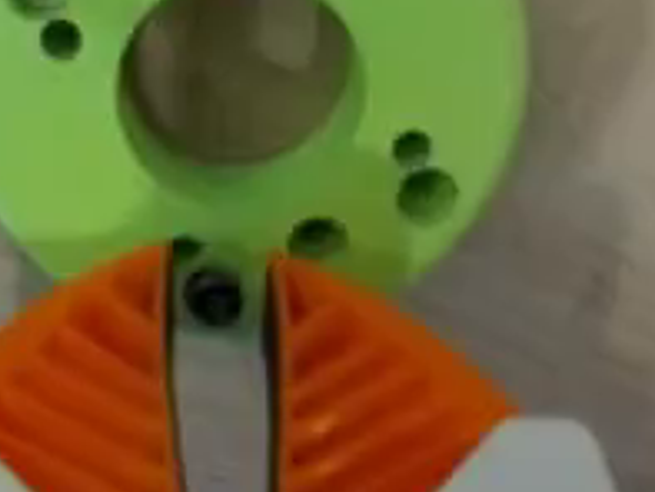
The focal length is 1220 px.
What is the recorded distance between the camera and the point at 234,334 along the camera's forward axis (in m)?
0.216

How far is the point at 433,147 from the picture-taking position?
0.197m

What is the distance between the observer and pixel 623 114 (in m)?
0.220

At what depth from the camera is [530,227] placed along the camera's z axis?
22.8 centimetres

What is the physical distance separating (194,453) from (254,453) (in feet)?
0.040

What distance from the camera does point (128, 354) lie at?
174 mm

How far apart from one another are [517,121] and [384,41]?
26 millimetres

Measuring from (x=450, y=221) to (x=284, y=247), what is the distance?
28 millimetres

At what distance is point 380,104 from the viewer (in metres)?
0.193

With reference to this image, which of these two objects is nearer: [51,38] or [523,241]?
[51,38]

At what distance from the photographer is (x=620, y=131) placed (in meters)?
0.222

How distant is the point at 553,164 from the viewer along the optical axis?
0.730 feet

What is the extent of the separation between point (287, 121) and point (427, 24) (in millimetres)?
34

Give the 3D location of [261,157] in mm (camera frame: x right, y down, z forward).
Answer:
(-12, -16, 215)

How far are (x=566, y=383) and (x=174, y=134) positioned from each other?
0.092 metres

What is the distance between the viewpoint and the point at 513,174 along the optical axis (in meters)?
0.223

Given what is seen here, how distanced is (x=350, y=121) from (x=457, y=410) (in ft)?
0.174

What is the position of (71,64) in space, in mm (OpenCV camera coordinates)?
(-39, -28, 184)

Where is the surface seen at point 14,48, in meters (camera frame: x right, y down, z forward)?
(-0.048, -0.030, 0.182)
